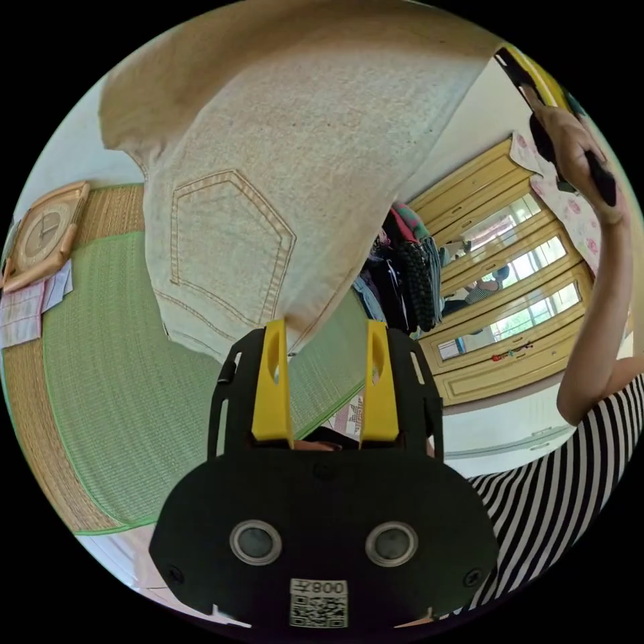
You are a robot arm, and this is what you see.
In camera coordinates, point (333, 438) has a depth of 55.8 cm.
The image puts point (481, 261) at a depth of 131.6 cm.
A straight line from point (335, 347) to point (403, 288) would be 46.9 cm long.
Of point (335, 347) and point (403, 288), the camera is farther from point (403, 288).
In terms of distance to the camera, between point (436, 367) and point (457, 184) the larger belongs to point (436, 367).
Point (436, 367) and point (457, 184) sit about 181.4 cm from each other.
From the lens, point (349, 412) is about 147.3 cm away.
